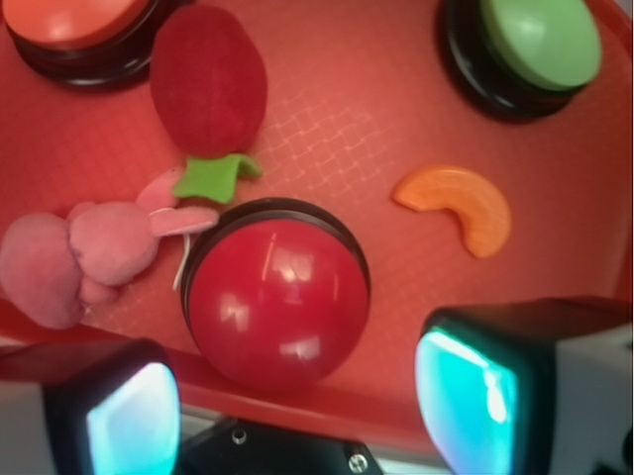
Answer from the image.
Looking through the camera, the point at (505, 112) is about 0.15 meters away.
Measured from the camera, the point at (350, 39) is 0.15 meters away.
From the viewpoint of this photo, the point at (300, 353) is 0.12 meters away.
In this image, the depth of the point at (139, 115) is roughly 0.14 meters.
The z-distance from the camera to the point at (245, 408) is 0.15 meters.
